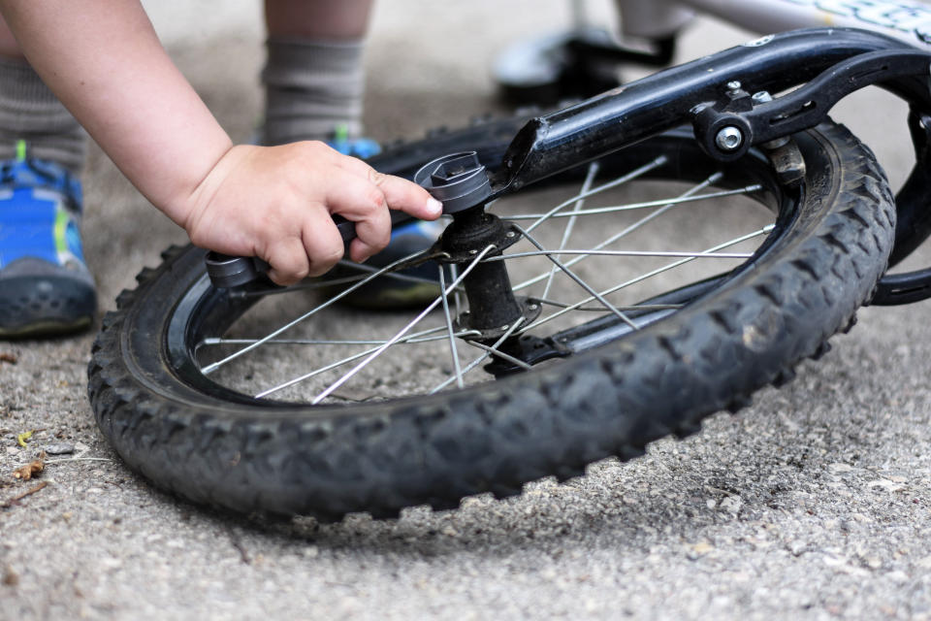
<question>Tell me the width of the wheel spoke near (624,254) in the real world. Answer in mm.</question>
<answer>approximately 2 mm</answer>
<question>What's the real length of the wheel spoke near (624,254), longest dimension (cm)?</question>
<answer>approximately 13.2 cm</answer>
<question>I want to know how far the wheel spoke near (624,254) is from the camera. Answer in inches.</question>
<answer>approximately 26.8 in</answer>
